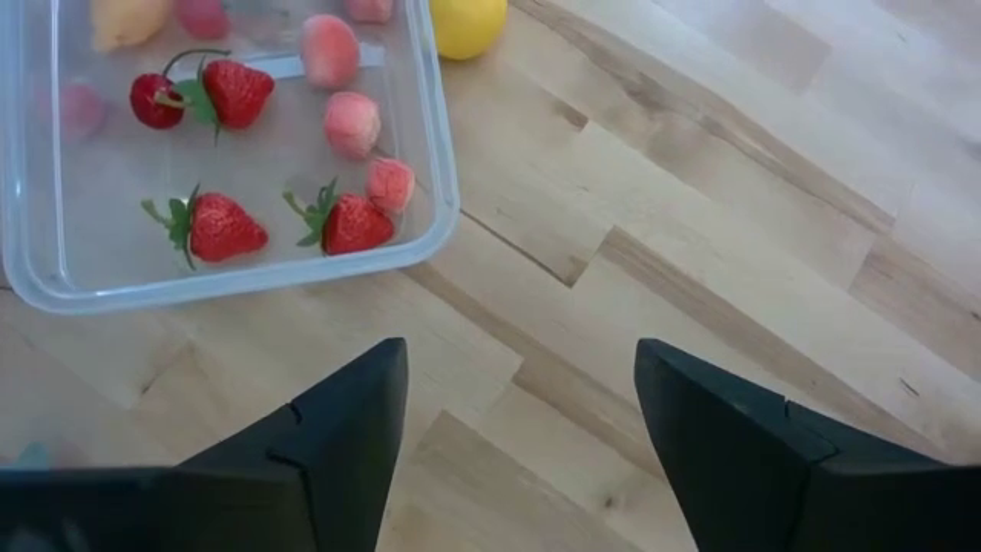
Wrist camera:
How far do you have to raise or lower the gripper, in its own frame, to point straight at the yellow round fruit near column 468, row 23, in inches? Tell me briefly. Move 3.4 in up.
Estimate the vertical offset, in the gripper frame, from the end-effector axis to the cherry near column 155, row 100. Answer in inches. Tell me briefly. Move the gripper 2.0 in up.
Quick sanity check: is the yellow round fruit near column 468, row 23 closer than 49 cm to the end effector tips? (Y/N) Y.
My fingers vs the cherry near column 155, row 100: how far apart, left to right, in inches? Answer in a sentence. Centering the tool tip on the cherry near column 155, row 100 calls for a sideways translation of 6.8 in left.
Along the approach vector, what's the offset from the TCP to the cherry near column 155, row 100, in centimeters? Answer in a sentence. Depth-wise, along the approach, the cherry near column 155, row 100 lies in front of the fingers by 16.0 cm.
